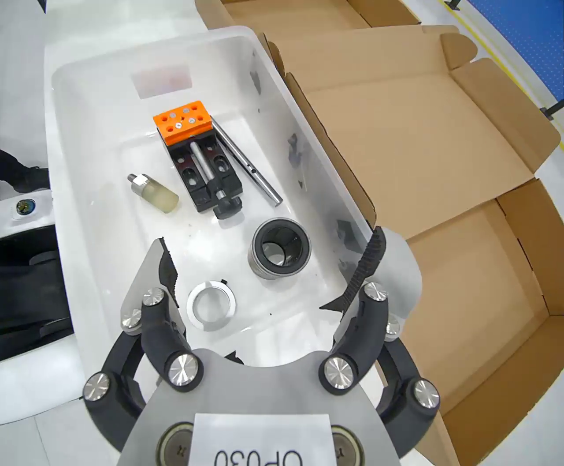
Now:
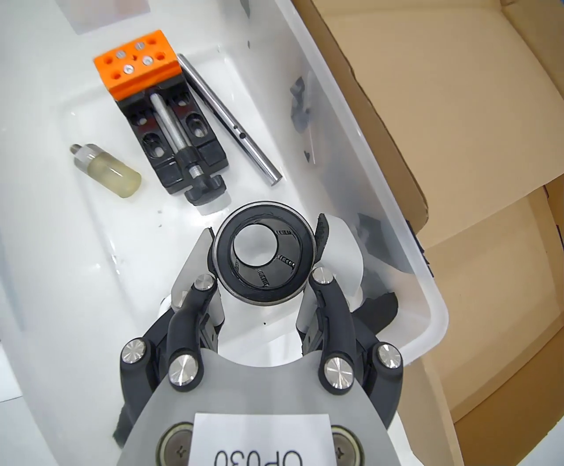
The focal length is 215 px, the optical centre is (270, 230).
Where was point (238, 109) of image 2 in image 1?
[250, 153]
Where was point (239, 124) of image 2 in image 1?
[251, 163]
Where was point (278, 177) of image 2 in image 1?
[280, 200]
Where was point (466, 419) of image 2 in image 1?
[451, 413]
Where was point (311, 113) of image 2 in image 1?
[302, 155]
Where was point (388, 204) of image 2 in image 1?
[352, 209]
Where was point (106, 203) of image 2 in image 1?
[150, 218]
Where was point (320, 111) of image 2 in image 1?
[307, 154]
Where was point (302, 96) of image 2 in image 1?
[296, 145]
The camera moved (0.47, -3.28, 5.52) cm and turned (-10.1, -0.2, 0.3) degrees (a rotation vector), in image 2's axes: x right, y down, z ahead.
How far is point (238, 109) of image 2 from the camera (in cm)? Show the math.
Same point in image 1: (250, 153)
Lens distortion: small
Without the rotation = (250, 153) rotated by (10.1, 0.2, -0.3) degrees = (249, 107)
Shift in x = 249 - 238 = 11 px
Pixels from centre = 249 - 270 = -21 px
Depth = (focal length · move right - pixels from centre · move ahead) / shift = (215 · 0.47 - (-21) · 5.52) / 11 = (101.05 - (-115.92)) / 11 = 216.97 / 11 = 19.7 cm
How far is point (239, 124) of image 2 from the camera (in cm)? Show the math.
Same point in image 1: (251, 163)
Lens distortion: small
Without the rotation = (251, 163) rotated by (10.1, 0.2, -0.3) degrees = (250, 119)
Shift in x = 250 - 239 = 11 px
Pixels from centre = 250 - 270 = -20 px
Depth = (focal length · move right - pixels from centre · move ahead) / shift = (215 · 0.47 - (-20) · 5.52) / 11 = (101.05 - (-110.4)) / 11 = 211.45 / 11 = 19.2 cm
